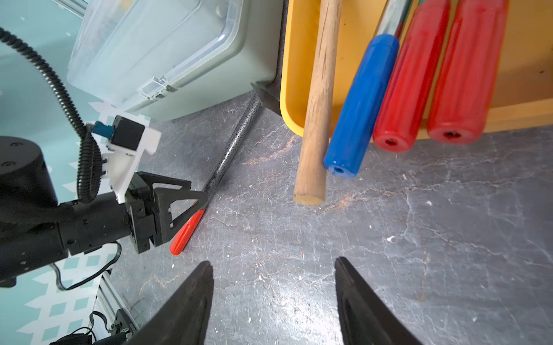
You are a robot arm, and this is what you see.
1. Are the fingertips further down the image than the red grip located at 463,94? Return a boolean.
True.
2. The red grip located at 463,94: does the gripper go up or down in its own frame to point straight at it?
In the gripper's frame, the vertical direction toward the red grip located at 463,94 is up.
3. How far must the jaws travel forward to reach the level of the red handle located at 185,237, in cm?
Close to 21.5 centimeters.
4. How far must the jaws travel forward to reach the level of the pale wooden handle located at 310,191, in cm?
Close to 5.7 centimeters.
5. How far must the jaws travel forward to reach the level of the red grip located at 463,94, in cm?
Close to 5.2 centimeters.
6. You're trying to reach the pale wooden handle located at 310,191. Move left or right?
Right, judging by the image.
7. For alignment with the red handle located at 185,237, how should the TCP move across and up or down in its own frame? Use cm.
It's 17.0 centimeters to the left and 19.5 centimeters down in the gripper's frame.
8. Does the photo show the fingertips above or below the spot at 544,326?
In the photo, the fingertips are above the spot at 544,326.
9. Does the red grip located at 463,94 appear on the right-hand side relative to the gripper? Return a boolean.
True
